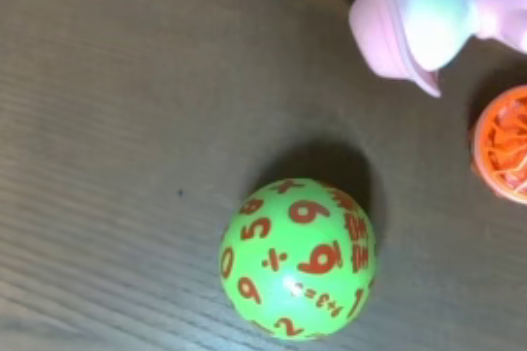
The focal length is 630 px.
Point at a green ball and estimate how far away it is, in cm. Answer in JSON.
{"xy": [299, 255], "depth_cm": 23.5}
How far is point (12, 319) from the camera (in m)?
0.311
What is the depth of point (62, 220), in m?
0.313
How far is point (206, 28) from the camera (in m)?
0.313
